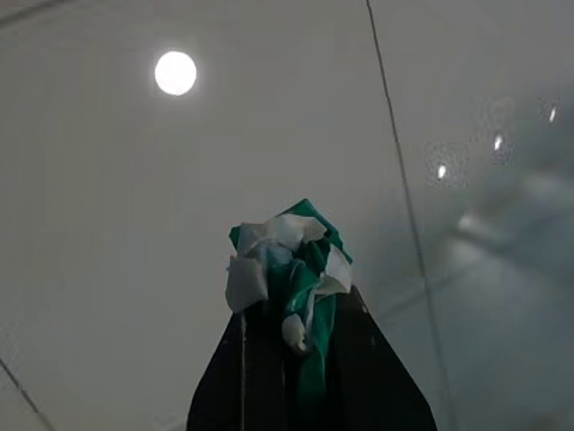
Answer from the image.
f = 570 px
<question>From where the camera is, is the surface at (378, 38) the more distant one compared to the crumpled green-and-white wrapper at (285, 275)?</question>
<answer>yes</answer>
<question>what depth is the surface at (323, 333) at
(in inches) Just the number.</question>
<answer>3.2</answer>
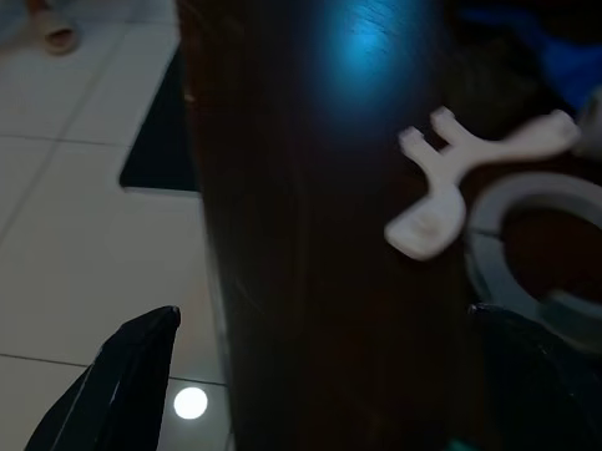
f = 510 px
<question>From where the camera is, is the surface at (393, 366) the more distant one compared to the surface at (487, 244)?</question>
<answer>no</answer>
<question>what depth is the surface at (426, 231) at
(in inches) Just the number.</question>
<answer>7.8</answer>
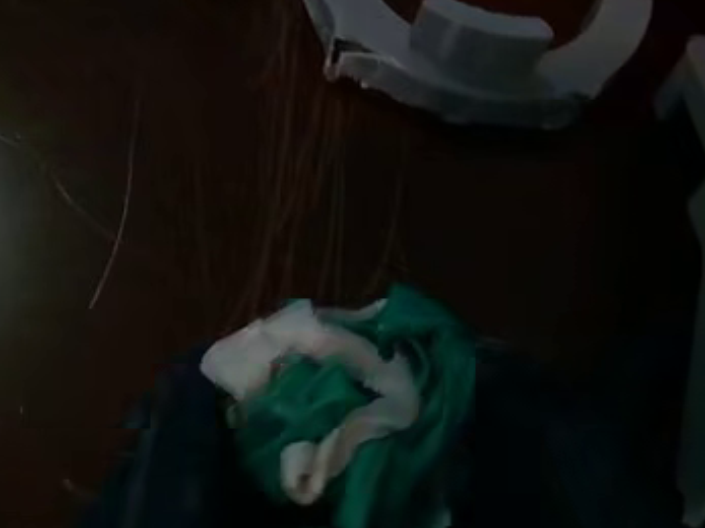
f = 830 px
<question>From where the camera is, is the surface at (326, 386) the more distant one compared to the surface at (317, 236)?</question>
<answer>no</answer>
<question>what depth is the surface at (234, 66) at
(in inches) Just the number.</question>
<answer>5.7</answer>
